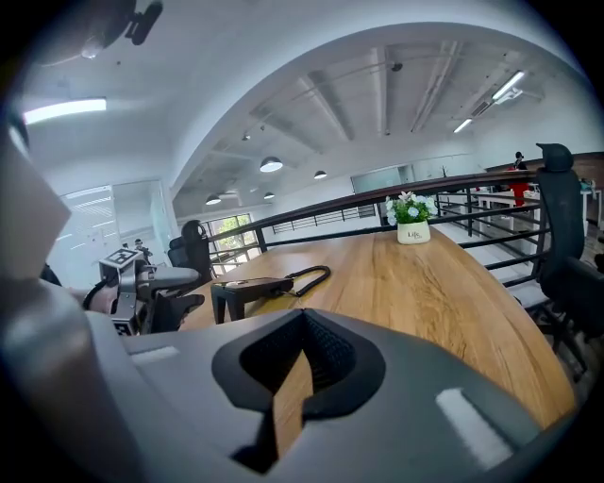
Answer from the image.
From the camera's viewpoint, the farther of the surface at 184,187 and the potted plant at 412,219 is the surface at 184,187.
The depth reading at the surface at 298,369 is 162 mm.
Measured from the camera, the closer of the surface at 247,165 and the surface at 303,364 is the surface at 303,364.
